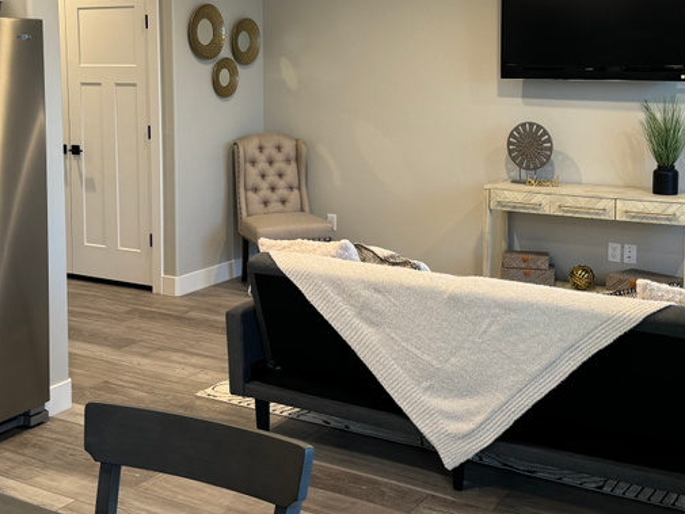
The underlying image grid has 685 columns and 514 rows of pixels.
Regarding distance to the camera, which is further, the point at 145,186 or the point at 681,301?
the point at 145,186

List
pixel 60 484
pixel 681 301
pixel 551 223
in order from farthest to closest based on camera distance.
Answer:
pixel 551 223 > pixel 60 484 > pixel 681 301

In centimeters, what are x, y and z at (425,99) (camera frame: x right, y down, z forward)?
(56, -108, 631)

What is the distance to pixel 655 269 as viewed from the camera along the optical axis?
564 centimetres

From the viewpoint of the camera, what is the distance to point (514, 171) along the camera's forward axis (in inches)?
238

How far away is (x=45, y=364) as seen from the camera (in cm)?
407

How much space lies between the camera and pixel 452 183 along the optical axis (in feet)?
20.7

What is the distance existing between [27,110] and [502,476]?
2.38 m

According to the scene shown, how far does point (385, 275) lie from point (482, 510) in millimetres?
891

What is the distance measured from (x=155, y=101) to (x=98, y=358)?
1888mm

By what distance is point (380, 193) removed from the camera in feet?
21.6

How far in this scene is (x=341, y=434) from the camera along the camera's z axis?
404 cm

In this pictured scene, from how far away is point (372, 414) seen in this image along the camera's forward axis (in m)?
3.56

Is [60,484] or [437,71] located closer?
[60,484]

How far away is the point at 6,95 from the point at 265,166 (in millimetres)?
3098

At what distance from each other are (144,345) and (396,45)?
268cm

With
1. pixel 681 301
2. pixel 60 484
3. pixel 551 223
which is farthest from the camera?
pixel 551 223

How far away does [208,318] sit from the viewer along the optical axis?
580 cm

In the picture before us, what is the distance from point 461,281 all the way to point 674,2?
2941 millimetres

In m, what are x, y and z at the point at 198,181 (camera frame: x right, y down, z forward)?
(-0.99, -0.53, 6.36)

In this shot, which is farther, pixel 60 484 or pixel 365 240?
pixel 365 240

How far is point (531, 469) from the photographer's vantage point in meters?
3.75

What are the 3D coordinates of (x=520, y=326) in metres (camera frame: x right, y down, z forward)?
(0.59, 0.22, 3.14)
